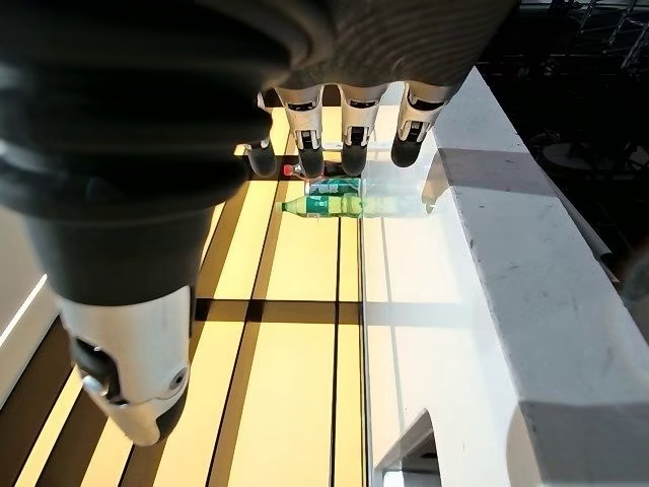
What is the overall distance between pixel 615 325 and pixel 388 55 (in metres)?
0.099

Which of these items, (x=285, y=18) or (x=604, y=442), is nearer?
(x=285, y=18)

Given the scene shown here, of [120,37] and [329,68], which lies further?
[329,68]

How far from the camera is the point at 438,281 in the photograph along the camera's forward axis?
0.493ft

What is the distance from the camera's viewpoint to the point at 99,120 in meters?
0.047

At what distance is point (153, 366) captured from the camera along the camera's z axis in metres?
0.076

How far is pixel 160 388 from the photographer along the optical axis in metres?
0.081

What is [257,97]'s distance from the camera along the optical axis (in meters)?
0.063

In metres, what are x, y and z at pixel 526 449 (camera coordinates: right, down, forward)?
(0.053, 0.047, 0.078)

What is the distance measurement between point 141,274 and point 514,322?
10.2cm

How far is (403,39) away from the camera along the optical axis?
0.072m

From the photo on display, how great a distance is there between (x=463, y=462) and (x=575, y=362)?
6.1cm

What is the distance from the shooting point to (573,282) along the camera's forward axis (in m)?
0.104

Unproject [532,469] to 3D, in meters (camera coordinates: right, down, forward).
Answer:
(0.052, 0.049, 0.075)

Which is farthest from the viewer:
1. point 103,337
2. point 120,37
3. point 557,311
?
point 557,311

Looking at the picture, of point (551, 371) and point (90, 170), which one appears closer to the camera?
point (90, 170)

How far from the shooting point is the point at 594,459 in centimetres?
7.2

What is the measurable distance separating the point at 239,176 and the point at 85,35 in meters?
0.030

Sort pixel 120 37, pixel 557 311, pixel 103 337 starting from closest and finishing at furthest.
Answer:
pixel 120 37 → pixel 103 337 → pixel 557 311

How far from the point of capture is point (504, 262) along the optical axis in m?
0.111

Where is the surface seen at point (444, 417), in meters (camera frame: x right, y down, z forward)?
(0.061, 0.072, 0.146)
